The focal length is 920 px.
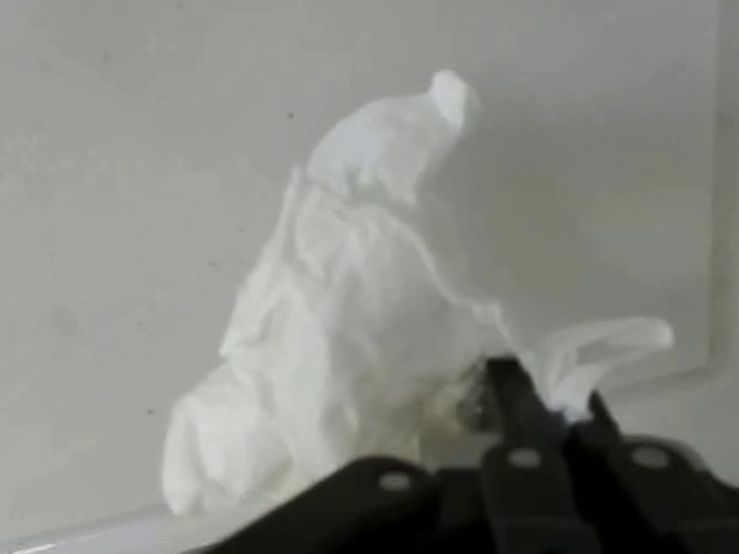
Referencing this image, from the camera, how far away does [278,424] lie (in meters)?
0.160

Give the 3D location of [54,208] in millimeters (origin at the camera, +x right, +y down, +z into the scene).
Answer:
(-67, -14, 196)

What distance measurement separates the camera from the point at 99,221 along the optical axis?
0.199 metres

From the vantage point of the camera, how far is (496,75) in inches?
7.62

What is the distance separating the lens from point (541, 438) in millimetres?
134

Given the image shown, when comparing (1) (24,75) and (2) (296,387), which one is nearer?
(2) (296,387)

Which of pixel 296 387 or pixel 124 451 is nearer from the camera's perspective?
pixel 296 387

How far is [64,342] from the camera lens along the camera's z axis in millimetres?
215

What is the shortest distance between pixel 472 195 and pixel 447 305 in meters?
0.061

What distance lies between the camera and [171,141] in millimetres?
191

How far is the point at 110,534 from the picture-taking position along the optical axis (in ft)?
0.831

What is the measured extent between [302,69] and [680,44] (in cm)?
8.0

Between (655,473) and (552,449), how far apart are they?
1.4 centimetres

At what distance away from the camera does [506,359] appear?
0.532ft

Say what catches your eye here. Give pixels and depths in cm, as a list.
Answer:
- white crumpled paper towel [346,323]: 15.3 cm

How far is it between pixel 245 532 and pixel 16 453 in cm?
14.6

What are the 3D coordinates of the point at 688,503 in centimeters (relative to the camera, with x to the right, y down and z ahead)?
(4.0, 2.8, 11.4)
